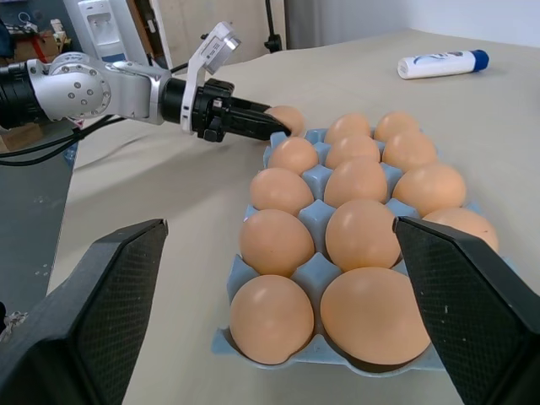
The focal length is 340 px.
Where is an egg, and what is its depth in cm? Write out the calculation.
Position in the image: (369, 314)
Endpoints: (354, 269), (387, 364)
Apparent size = √((387 − 354)² + (364 − 269)²) = 101 px
True size ≈ 4.4 cm
Depth = focal length × true size ÷ apparent size = 340 × 4.4 ÷ 101 = 14.8 cm
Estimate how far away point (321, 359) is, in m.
0.147
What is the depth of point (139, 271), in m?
0.082
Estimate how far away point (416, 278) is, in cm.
9.3
